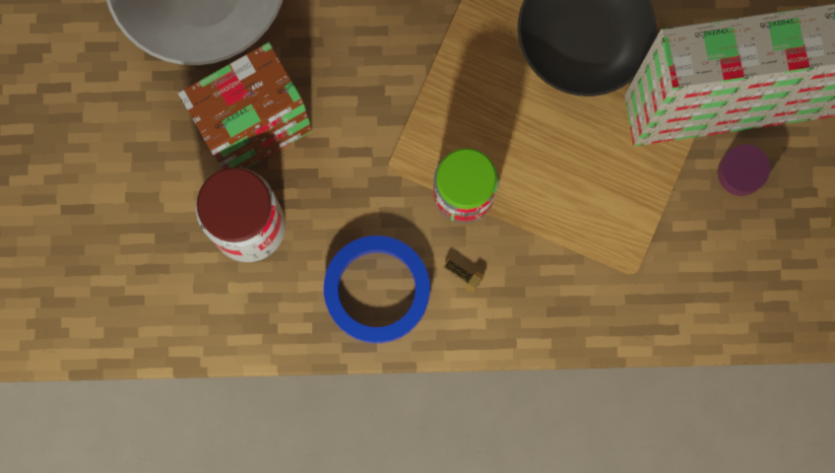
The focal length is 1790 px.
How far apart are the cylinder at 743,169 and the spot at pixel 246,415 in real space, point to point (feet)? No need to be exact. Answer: about 3ft
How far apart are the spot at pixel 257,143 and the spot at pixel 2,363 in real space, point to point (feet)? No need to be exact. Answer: about 1ft
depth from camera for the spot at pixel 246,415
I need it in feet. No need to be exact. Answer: about 8ft
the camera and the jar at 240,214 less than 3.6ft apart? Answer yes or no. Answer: no
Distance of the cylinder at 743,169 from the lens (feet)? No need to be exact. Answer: about 6ft
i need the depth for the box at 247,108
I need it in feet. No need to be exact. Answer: about 5ft
